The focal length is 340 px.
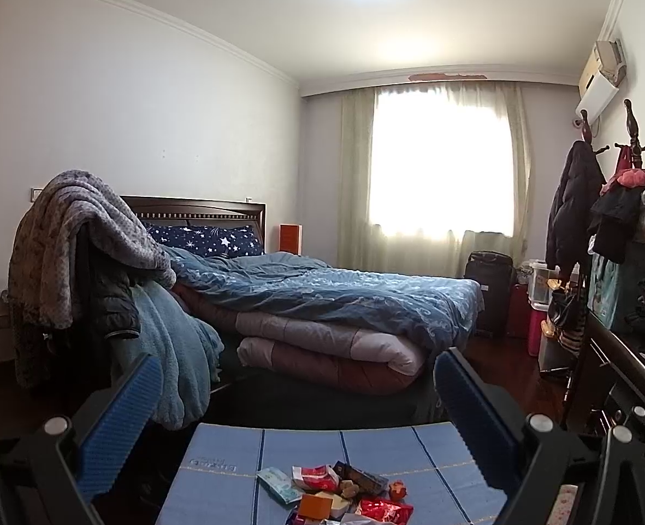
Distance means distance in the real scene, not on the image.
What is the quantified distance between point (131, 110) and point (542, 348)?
342.3 cm

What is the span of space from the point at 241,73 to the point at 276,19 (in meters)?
0.781

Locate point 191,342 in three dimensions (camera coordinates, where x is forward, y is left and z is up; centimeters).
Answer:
(84.0, 35.2, -21.9)

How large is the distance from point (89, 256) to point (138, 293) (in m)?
0.187

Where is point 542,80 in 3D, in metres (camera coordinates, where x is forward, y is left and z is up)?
(2.496, -2.288, 1.819)

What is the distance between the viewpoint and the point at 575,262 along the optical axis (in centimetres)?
146.7

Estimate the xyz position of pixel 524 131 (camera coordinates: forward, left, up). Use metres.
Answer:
(2.727, -2.040, 1.284)

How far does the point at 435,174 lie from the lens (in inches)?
125.99

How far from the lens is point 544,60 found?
2.272 meters

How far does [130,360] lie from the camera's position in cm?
64.9

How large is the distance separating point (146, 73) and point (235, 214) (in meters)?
1.533

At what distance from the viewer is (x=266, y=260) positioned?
2.590 m

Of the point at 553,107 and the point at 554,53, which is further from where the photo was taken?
the point at 553,107

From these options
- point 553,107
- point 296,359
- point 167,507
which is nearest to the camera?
point 167,507

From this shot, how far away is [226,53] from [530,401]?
3.688m

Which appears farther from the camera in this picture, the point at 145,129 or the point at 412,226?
the point at 412,226

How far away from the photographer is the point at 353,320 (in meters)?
0.874

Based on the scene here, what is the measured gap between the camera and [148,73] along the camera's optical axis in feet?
6.490

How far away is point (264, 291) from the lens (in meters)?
1.044

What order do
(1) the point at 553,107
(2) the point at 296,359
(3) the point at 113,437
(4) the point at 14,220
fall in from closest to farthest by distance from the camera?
(3) the point at 113,437
(2) the point at 296,359
(4) the point at 14,220
(1) the point at 553,107

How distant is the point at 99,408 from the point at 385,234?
3517 mm

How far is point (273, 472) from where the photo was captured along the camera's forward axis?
0.500 m

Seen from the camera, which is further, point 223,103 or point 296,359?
point 223,103
